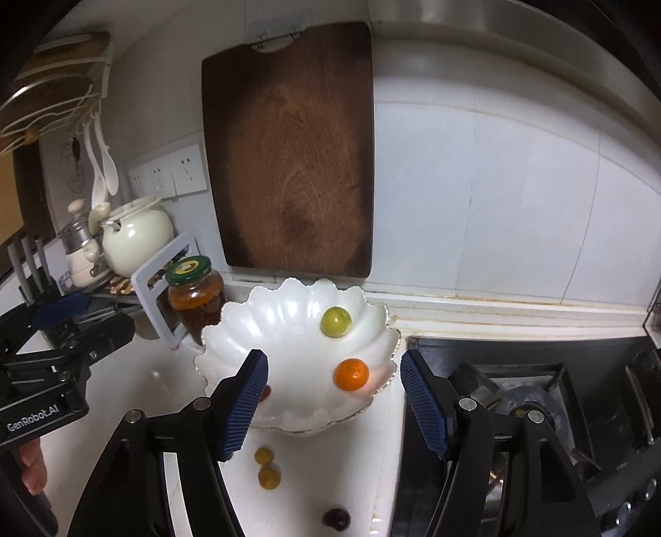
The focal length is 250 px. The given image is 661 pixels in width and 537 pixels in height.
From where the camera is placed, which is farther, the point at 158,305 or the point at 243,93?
the point at 158,305

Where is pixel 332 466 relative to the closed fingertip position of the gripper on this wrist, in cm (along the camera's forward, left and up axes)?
(11.3, 0.3, -17.6)

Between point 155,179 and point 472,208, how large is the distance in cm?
60.2

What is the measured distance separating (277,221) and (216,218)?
15.0cm

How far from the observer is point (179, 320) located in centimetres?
41.4

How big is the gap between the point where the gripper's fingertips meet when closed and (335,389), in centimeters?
22.6

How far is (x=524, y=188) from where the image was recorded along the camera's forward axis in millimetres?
286

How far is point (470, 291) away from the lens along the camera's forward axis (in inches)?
16.08

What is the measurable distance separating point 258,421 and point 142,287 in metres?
0.268

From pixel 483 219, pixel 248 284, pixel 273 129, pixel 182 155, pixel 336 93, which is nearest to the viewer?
pixel 336 93

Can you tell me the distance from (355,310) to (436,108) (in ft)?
1.110

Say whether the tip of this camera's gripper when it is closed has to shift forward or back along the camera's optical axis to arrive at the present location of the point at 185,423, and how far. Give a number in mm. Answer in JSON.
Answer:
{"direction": "back", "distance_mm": 68}

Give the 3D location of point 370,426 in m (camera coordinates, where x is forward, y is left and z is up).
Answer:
(0.286, -0.047, -0.181)

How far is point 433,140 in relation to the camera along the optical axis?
0.291 meters

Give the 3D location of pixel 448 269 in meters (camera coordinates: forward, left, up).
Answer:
(0.397, -0.192, 0.025)

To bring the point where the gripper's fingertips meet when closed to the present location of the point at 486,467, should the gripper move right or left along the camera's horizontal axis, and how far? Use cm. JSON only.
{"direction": "right", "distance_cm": 3.8}

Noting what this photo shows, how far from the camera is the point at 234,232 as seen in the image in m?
0.412

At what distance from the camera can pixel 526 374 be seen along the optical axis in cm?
26.4

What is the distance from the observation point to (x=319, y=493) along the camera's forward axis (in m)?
0.213

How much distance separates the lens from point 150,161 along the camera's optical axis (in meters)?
0.388

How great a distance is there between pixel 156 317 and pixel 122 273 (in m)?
0.125

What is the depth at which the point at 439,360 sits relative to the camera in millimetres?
360

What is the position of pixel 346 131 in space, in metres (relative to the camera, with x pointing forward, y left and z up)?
(0.288, -0.016, 0.197)

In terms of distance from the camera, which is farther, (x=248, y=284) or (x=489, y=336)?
(x=248, y=284)

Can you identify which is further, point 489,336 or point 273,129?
point 489,336

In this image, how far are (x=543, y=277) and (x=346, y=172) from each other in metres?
0.397

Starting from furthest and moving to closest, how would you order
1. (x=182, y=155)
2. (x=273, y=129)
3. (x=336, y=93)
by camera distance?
(x=182, y=155), (x=273, y=129), (x=336, y=93)
